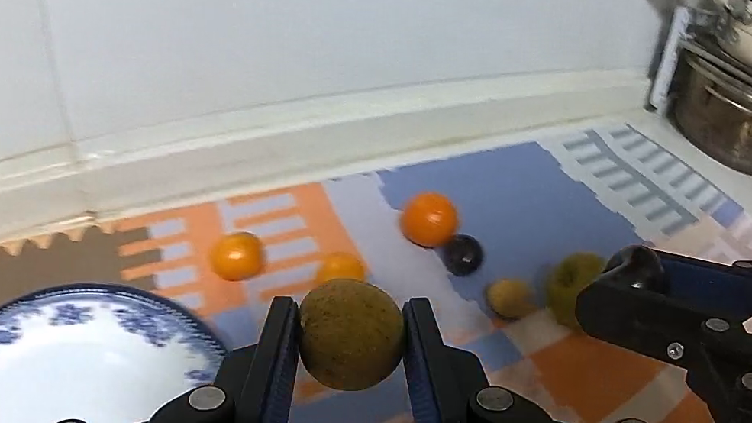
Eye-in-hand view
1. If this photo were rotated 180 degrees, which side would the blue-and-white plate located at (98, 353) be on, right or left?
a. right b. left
a
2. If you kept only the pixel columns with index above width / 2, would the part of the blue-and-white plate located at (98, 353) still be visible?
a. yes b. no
b
